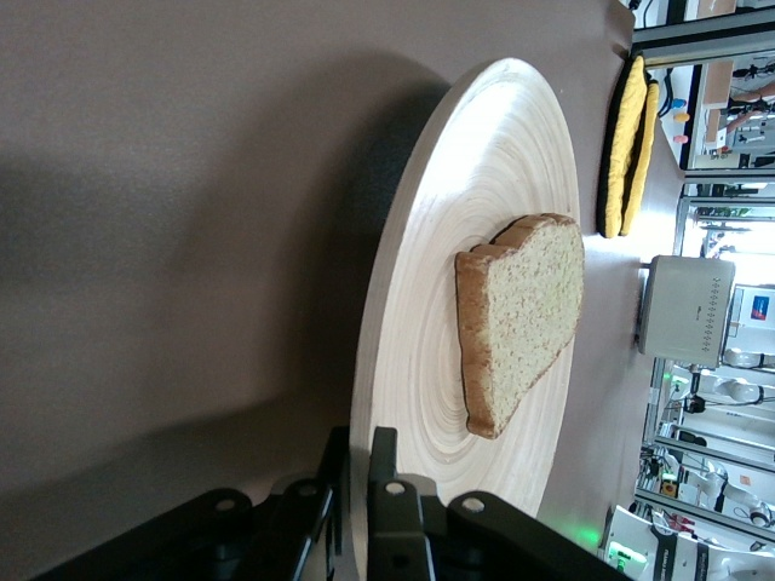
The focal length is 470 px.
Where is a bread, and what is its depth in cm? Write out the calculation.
Pixel: (521, 322)
Endpoints: (519, 218), (519, 406)
Size in pixels = 406 - 218 = 188 px
Real size ≈ 12.2 cm
Distance from the camera = focal length * real size / size in pixels = 470 * 12.2 / 188 = 30.5 cm
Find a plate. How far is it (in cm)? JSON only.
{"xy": [423, 301], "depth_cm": 22.7}
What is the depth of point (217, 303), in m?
0.152
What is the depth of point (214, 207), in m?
0.147
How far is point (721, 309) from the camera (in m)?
1.033
